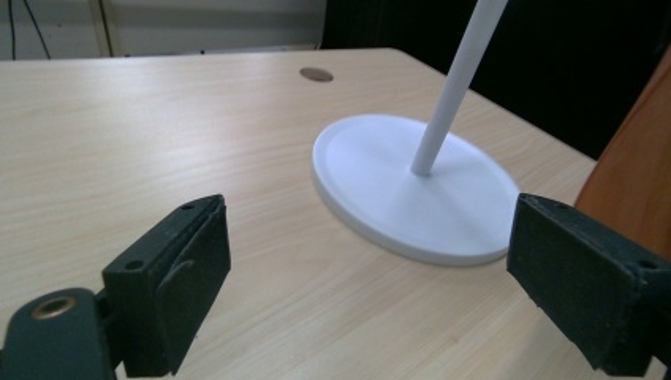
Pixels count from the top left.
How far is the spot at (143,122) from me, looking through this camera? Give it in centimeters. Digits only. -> 31.9
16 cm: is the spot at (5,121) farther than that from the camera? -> yep
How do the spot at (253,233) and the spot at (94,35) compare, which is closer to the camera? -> spot at (253,233)
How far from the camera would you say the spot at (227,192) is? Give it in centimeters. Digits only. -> 27.2
